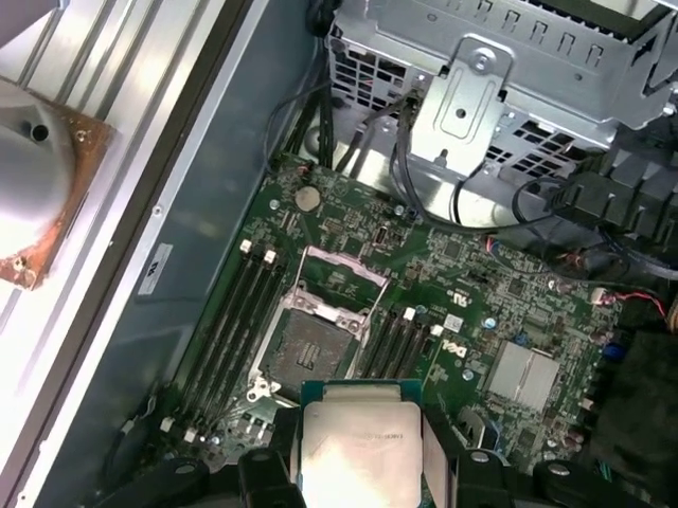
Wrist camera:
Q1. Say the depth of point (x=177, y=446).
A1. From where the picture was taken, point (x=177, y=446) is about 326 mm away.

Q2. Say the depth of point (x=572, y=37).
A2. From where the picture was taken, point (x=572, y=37) is about 263 mm away.

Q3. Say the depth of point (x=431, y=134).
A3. From where the picture was taken, point (x=431, y=134) is about 260 mm away.

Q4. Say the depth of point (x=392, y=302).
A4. From where the picture was taken, point (x=392, y=302) is about 334 mm away.

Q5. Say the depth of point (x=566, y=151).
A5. From where the picture was taken, point (x=566, y=151) is about 278 mm away.

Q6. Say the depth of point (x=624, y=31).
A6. From where the picture was taken, point (x=624, y=31) is about 262 mm away.

